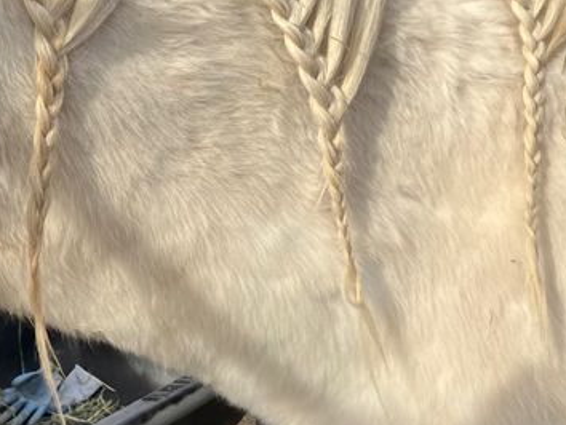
1. Need to know the nearer one: the blue glove located at 26,400 or the blonde braid located at 530,96.
The blonde braid is the nearer one.
